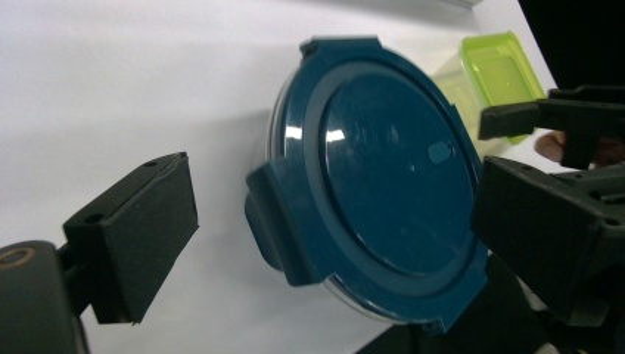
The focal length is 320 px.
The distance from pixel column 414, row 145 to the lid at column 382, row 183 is 0.037 meters.
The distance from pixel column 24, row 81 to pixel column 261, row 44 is 0.133 meters.
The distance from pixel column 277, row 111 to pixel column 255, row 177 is 0.030 meters.
